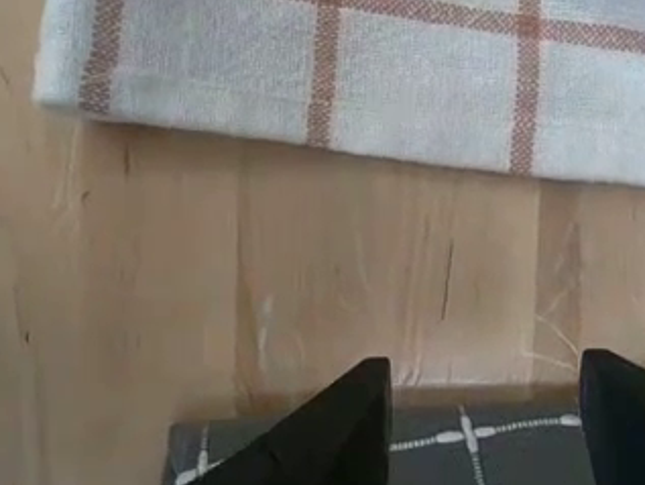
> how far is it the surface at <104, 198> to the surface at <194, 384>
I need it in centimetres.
approx 5.8 centimetres
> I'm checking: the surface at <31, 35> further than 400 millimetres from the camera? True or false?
false
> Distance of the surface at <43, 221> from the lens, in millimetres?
Maybe 200 millimetres.
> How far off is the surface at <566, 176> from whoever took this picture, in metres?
Maybe 0.186 metres.
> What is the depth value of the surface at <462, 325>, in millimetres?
Close to 190 millimetres.
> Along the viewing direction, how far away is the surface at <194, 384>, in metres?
I'd estimate 0.197 metres.
